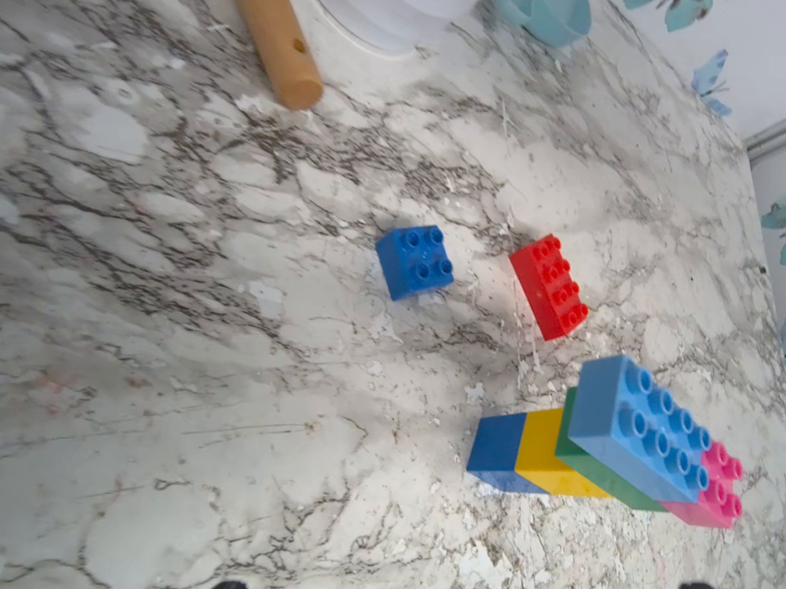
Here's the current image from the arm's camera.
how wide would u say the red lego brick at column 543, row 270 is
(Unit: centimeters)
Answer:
3.4 cm
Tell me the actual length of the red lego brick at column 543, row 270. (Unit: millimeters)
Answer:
63 mm
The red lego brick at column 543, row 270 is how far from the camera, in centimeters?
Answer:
30.4 cm
